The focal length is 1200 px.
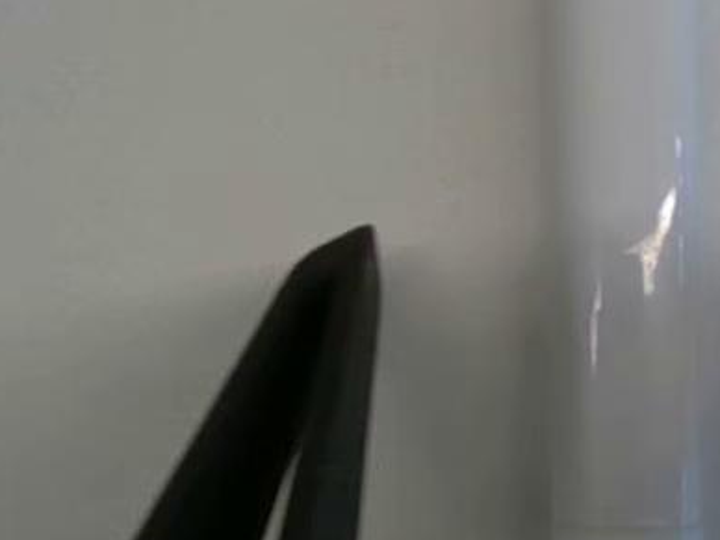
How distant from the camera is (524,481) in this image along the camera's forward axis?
0.459 feet

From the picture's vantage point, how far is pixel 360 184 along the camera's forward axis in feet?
0.486

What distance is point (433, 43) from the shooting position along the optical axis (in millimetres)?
149

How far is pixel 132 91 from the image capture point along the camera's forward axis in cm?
15.4

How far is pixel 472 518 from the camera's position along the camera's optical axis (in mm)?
141

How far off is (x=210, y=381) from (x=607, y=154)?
5.5cm

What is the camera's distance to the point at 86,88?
0.155m

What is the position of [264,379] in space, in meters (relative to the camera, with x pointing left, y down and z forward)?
(0.008, 0.010, 0.114)

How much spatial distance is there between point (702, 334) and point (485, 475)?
31 mm

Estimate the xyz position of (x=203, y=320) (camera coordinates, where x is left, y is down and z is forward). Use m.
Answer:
(0.018, 0.006, 0.149)

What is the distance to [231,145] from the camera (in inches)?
5.96

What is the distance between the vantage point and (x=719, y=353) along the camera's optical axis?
138 mm

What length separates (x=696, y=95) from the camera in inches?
5.39

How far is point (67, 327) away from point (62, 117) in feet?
0.085

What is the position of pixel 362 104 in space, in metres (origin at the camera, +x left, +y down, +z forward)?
(-0.001, -0.020, 0.149)
